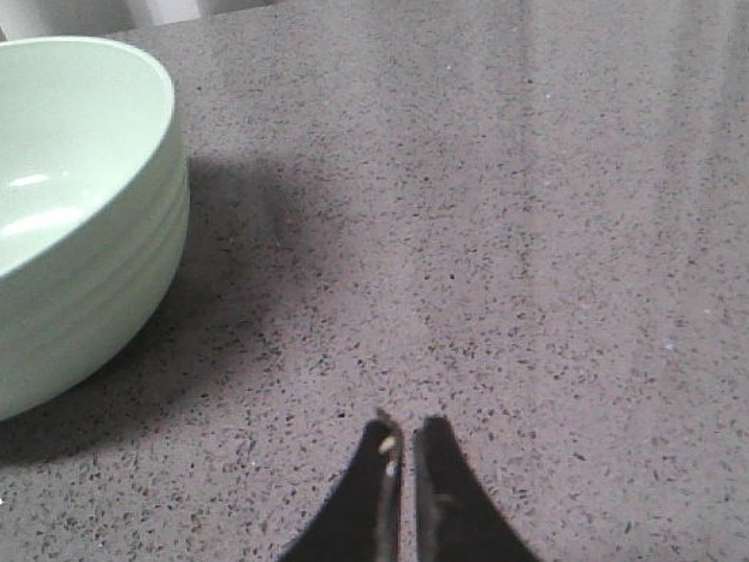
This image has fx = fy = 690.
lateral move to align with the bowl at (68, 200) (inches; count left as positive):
7
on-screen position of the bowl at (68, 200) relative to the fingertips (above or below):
above
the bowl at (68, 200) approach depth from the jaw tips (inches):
10
